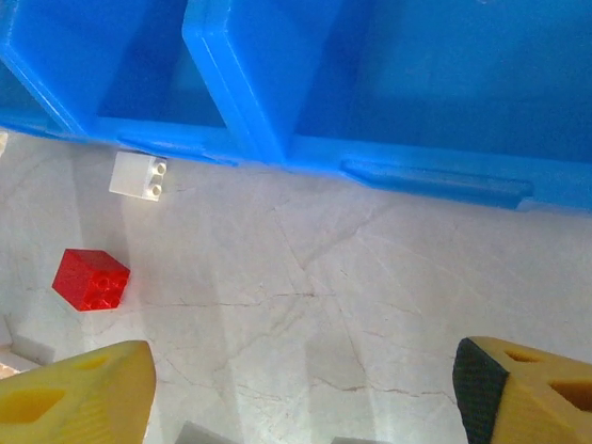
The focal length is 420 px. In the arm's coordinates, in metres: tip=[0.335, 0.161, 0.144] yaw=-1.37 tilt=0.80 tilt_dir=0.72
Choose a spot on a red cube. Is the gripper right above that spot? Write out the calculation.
Red cube: at (91, 280)
Spot straight below the gripper: (425, 323)
Offset right in the picture ~ -0.219 m
Offset up in the picture ~ 0.026 m
Picture right, in the arm's axes = (cos(yaw), sin(yaw)) = (cos(-1.37), sin(-1.37)) = (0.199, -0.980)
Picture up, in the arm's axes = (-sin(yaw), cos(yaw)) = (0.980, 0.199)
Move = offset right * picture right + offset up * picture up = -0.219 * (0.199, -0.980) + 0.026 * (0.980, 0.199) = (-0.018, 0.220) m
Goal = tip + move = (0.335, 0.161) + (-0.018, 0.220) = (0.317, 0.381) m
Length of the move = sqrt((-0.018)**2 + 0.220**2) = 0.221 m
Lined up (within 0.02 m)? 0.221 >= 0.02, so no
